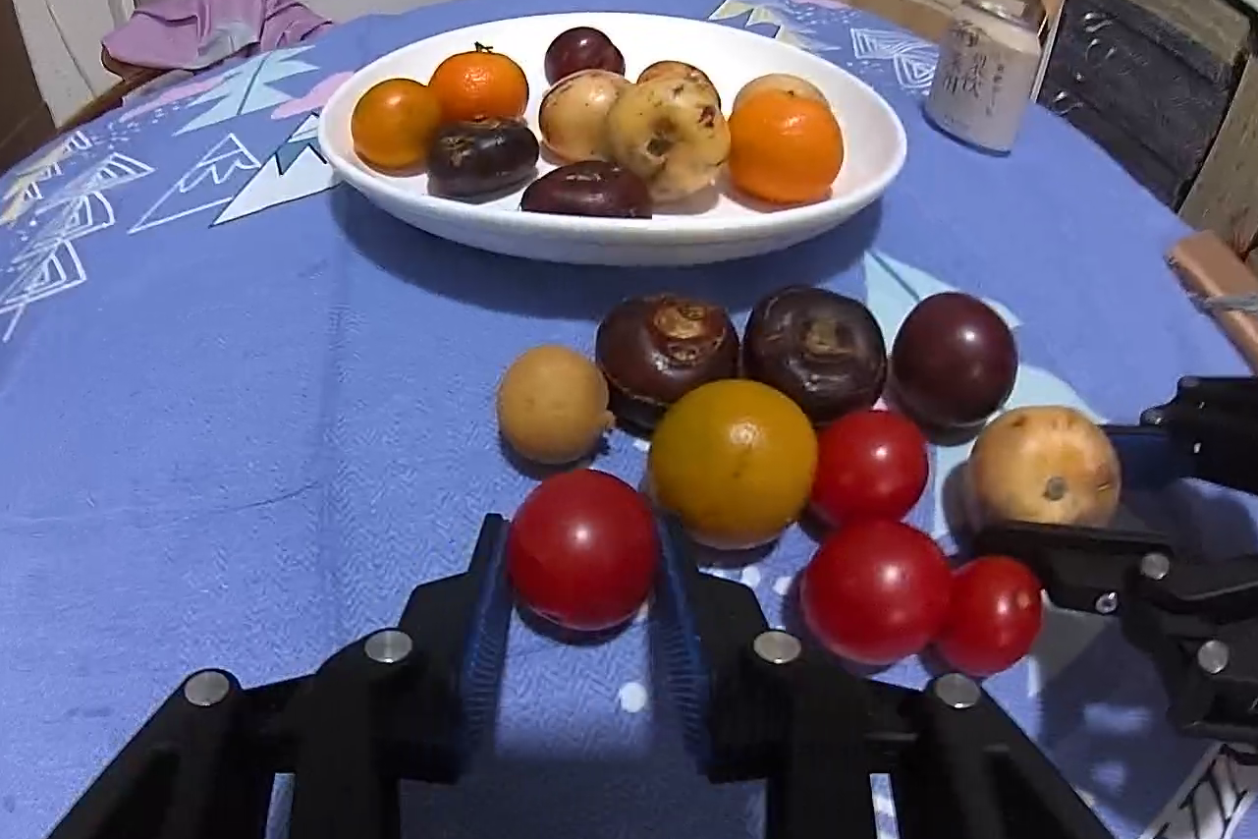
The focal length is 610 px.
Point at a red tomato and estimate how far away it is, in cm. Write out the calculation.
Pixel: (580, 542)
Edge pixels: (552, 620), (616, 479)
Apparent size = sqrt((616 - 552)^2 + (620 - 479)^2) = 155 px
Physical size: about 3.0 cm
Distance from the camera = focal length * physical size / apparent size = 610 * 3.0 / 155 = 11.8 cm
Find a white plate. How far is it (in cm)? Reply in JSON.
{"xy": [734, 227], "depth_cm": 15.8}
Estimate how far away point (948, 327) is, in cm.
14.2
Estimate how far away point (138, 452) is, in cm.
15.3
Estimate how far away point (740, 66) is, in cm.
30.3
